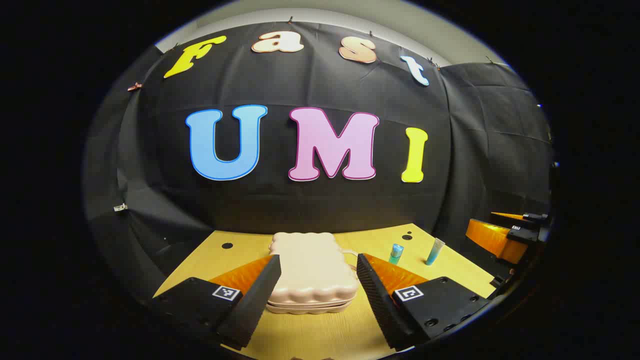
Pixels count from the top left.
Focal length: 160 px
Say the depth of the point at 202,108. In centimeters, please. 46.3 cm
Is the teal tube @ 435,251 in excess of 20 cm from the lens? yep
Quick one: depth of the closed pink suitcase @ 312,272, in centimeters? 32.9 cm
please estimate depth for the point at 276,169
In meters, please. 0.585 m
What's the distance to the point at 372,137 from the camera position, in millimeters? 620 mm
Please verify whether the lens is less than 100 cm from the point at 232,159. yep
